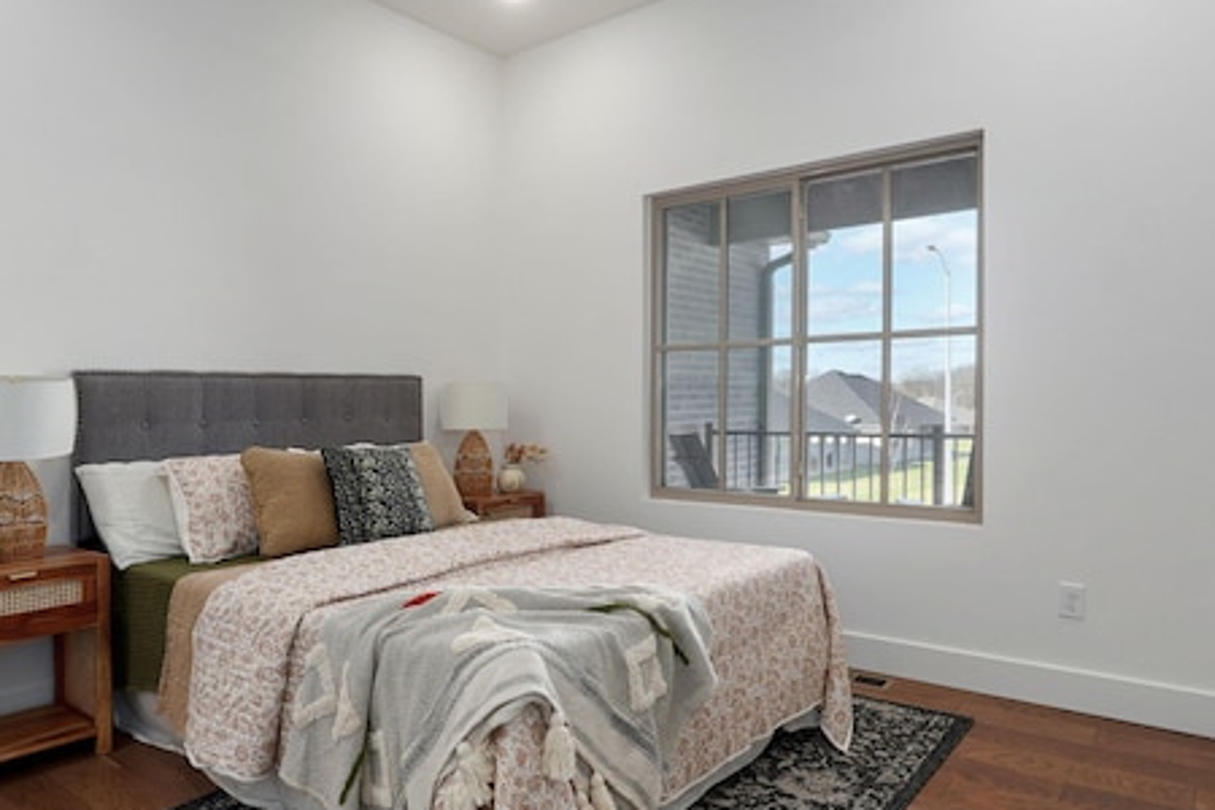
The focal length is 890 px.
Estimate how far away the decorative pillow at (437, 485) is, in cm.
365.3
